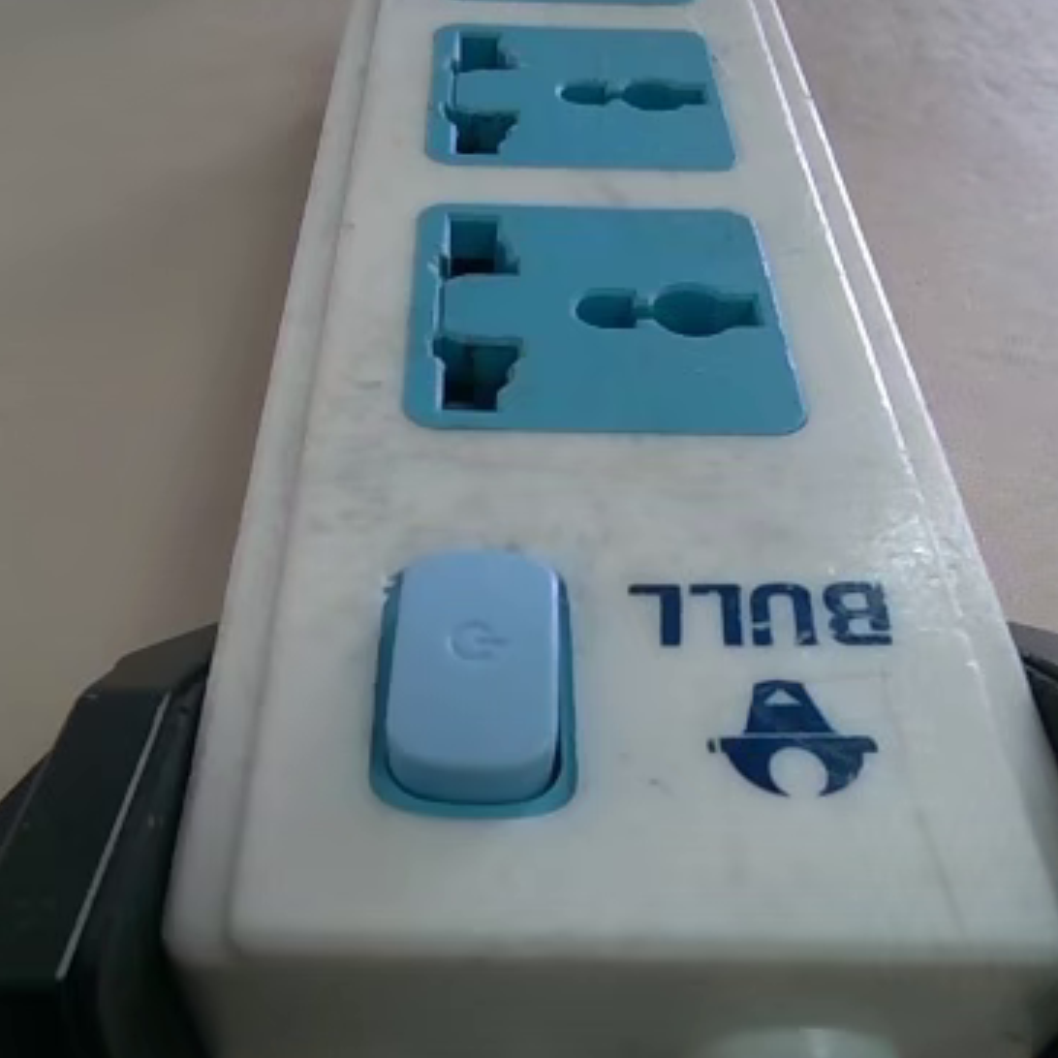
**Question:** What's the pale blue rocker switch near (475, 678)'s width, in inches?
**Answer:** 0.5 in.

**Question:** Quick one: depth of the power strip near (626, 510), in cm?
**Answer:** 8.7 cm.

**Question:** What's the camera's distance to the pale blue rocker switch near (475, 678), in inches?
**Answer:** 2.9 in.

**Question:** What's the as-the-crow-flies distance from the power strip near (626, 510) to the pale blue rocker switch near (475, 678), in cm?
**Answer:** 2.1 cm.

